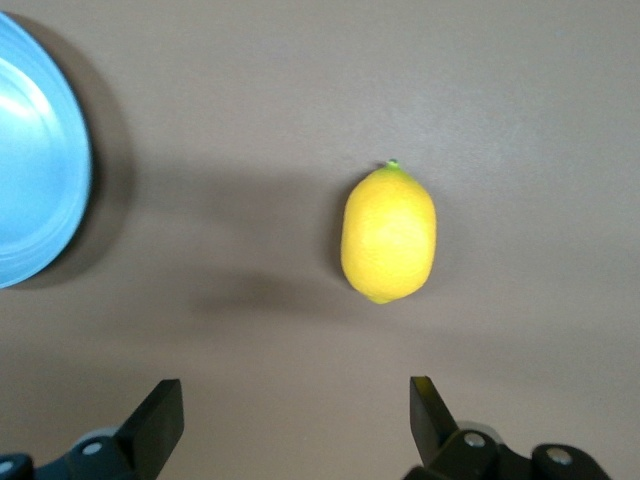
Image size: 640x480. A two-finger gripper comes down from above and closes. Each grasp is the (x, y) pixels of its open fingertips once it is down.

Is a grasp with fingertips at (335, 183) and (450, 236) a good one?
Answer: Yes

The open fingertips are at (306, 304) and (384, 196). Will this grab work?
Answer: No

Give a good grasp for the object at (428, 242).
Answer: [[325, 230], [443, 237]]

